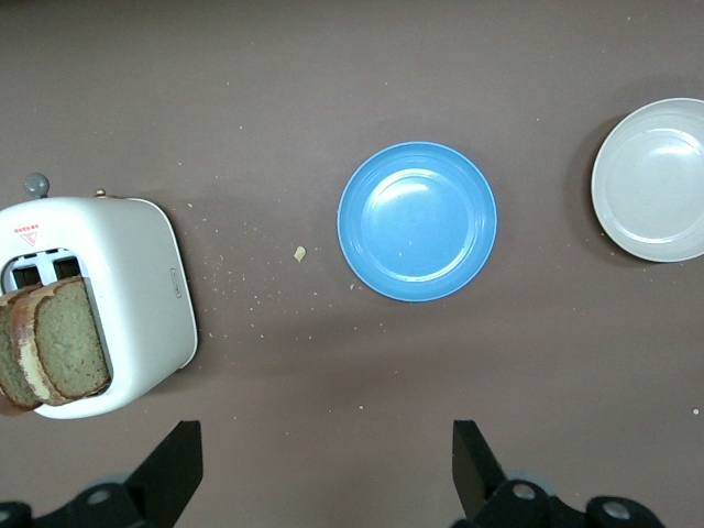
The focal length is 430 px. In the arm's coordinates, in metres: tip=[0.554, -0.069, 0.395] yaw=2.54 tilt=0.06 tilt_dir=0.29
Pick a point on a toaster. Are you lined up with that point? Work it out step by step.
Toaster: pixel (113, 241)
Where the gripper would land: (359, 275)
Offset right in the image: about -0.241 m
Offset up in the image: about 0.056 m
Image right, in the arm's axes = (cos(yaw), sin(yaw)) = (cos(2.54), sin(2.54)) = (-0.824, 0.566)
Image up, in the arm's axes = (-sin(yaw), cos(yaw)) = (-0.566, -0.824)
Move = offset right * image right + offset up * image up = -0.241 * (-0.824, 0.566) + 0.056 * (-0.566, -0.824) = (0.167, -0.183) m
Target = tip + move = (0.554, -0.069) + (0.167, -0.183) = (0.721, -0.252) m
Length of the move = sqrt(0.167^2 + (-0.183)^2) = 0.248 m
Lined up (within 0.02 m)? 0.248 >= 0.02, so no
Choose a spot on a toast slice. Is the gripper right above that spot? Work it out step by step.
Toast slice: pixel (55, 332)
Where the gripper would land: (359, 275)
Offset right in the image: about -0.262 m
Offset up in the image: about -0.018 m
Image right, in the arm's axes = (cos(yaw), sin(yaw)) = (cos(2.54), sin(2.54)) = (-0.824, 0.566)
Image up, in the arm's axes = (-sin(yaw), cos(yaw)) = (-0.566, -0.824)
Move = offset right * image right + offset up * image up = -0.262 * (-0.824, 0.566) + (-0.018) * (-0.566, -0.824) = (0.226, -0.133) m
Target = tip + move = (0.554, -0.069) + (0.226, -0.133) = (0.780, -0.202) m
Length of the move = sqrt(0.226^2 + (-0.133)^2) = 0.262 m
Lined up (within 0.02 m)? 0.262 >= 0.02, so no
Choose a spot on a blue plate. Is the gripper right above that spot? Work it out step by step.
Blue plate: pixel (416, 215)
Where the gripper would land: (359, 275)
Offset right in the image: about 0.073 m
Offset up in the image: about 0.076 m
Image right, in the arm's axes = (cos(yaw), sin(yaw)) = (cos(2.54), sin(2.54)) = (-0.824, 0.566)
Image up, in the arm's axes = (-sin(yaw), cos(yaw)) = (-0.566, -0.824)
Move = offset right * image right + offset up * image up = 0.073 * (-0.824, 0.566) + 0.076 * (-0.566, -0.824) = (-0.103, -0.021) m
Target = tip + move = (0.554, -0.069) + (-0.103, -0.021) = (0.451, -0.090) m
Length of the move = sqrt((-0.103)^2 + (-0.021)^2) = 0.105 m
Lined up (within 0.02 m)? 0.105 >= 0.02, so no
